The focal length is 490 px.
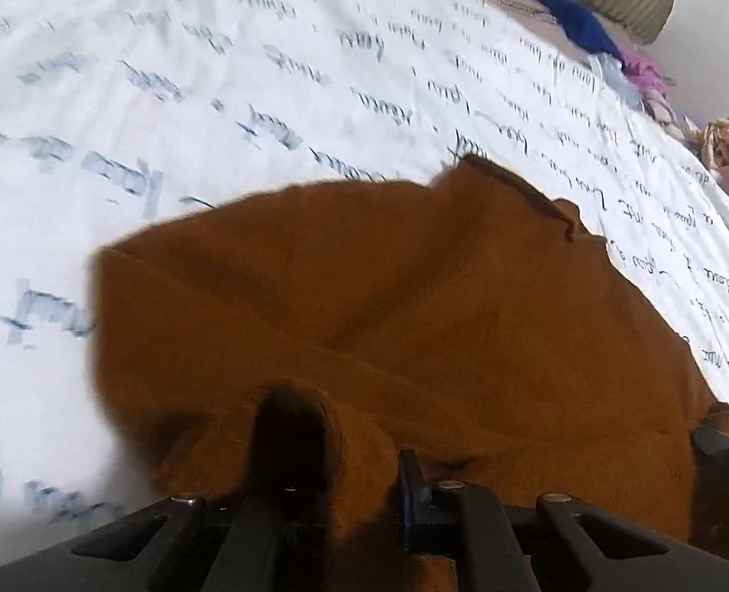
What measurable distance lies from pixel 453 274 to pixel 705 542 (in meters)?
0.221

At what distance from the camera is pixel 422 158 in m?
0.291

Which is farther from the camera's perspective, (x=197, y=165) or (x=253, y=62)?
(x=253, y=62)

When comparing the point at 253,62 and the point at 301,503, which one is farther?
the point at 253,62

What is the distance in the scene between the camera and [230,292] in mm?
186

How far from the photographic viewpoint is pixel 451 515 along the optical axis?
9.0 cm

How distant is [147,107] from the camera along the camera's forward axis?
0.207 meters

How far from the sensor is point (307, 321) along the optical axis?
19.5 centimetres

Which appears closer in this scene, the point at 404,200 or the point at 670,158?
the point at 404,200

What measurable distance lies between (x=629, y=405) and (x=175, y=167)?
0.970ft

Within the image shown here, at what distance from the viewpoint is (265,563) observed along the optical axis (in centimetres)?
6.5

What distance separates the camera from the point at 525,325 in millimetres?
253

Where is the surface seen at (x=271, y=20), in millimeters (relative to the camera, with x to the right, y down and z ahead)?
(-63, -190, 289)

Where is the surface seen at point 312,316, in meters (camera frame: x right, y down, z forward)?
(-0.021, 0.008, 0.196)

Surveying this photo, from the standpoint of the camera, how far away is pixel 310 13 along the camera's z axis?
0.317m

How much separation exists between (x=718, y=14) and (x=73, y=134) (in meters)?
2.476

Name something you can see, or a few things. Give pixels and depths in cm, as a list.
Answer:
- rust-brown knitted sweater (390, 331): 20.8 cm
- bed (182, 75): 22.7 cm

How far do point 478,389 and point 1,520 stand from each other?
20.0cm
